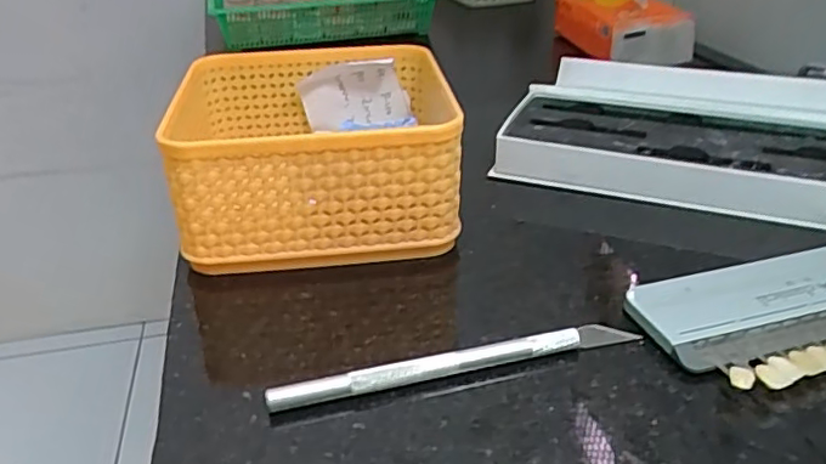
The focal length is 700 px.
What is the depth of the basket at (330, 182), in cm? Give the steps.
Edge pixels: (158, 150), (463, 150)
Real span parallel to the image plane ≈ 15.4 cm
Span in the image = 463 - 158 = 305 px
Distance = focal length · real span / span in the image = 700 · 15.4 / 305 = 35.3 cm
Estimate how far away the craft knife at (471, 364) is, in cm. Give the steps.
Edge pixels: (266, 402), (622, 330)
Real span parallel to the image plane ≈ 13.1 cm
Span in the image = √((622 - 266)² + (402 - 330)²) = 363 px
Distance = focal length · real span / span in the image = 700 · 13.1 / 363 = 25.3 cm
